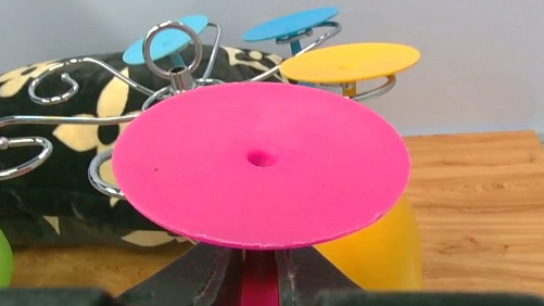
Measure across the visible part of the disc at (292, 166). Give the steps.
Actual size ≈ 7.0 cm
Edges: (113, 166), (408, 166)
Apparent size = 408 − 113 = 295 px
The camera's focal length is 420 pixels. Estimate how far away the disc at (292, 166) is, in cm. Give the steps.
Depth = focal length × actual size / apparent size = 420 × 7.0 / 295 = 10.0 cm
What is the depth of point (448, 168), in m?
0.677
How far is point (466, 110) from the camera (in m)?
0.740
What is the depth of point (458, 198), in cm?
61.8
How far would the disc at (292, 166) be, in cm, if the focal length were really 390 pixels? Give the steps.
Depth = focal length × actual size / apparent size = 390 × 7.0 / 295 = 9.3 cm
